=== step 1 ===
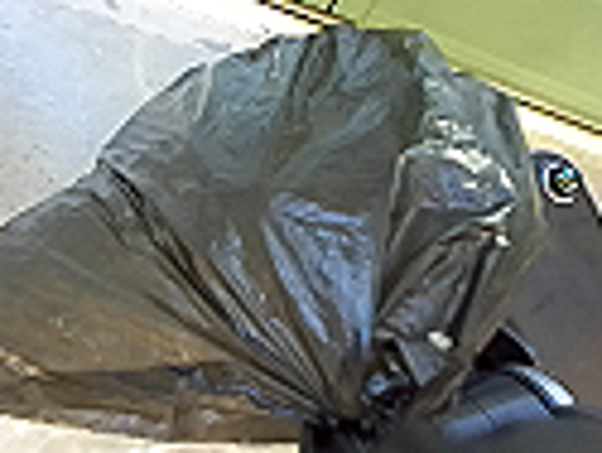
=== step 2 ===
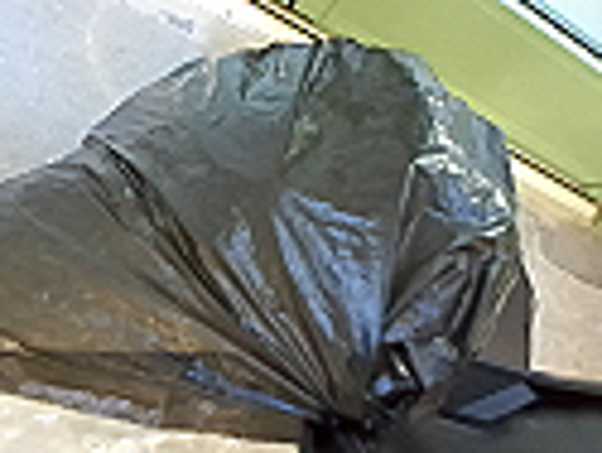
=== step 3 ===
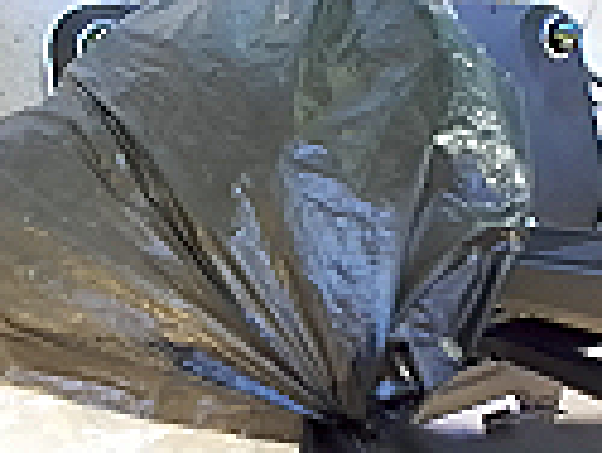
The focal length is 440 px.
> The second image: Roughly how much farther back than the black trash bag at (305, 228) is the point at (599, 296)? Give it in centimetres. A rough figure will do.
The point at (599, 296) is farther by 118 cm.
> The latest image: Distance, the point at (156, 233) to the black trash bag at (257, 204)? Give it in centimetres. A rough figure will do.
Approximately 4 cm.
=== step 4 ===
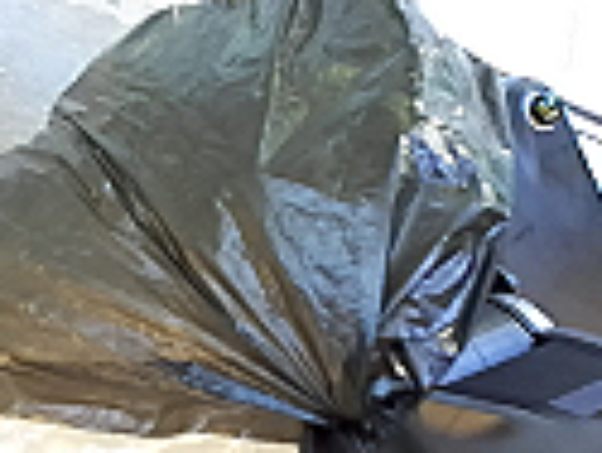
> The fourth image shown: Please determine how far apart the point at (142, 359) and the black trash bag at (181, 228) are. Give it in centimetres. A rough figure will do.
Around 4 cm.
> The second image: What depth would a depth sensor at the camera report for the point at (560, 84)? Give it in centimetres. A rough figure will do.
Roughly 109 cm.
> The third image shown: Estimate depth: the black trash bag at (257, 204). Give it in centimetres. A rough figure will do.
Maybe 13 cm.
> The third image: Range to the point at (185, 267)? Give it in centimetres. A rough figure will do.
13 cm or so.
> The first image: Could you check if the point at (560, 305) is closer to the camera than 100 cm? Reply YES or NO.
YES.
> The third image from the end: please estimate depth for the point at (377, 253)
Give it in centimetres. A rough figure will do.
14 cm or so.
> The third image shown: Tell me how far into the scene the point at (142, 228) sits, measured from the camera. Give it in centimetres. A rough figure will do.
Depth: 14 cm.
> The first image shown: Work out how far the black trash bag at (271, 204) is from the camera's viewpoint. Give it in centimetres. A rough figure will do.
Around 14 cm.
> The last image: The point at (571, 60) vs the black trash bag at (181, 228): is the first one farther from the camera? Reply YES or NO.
YES.
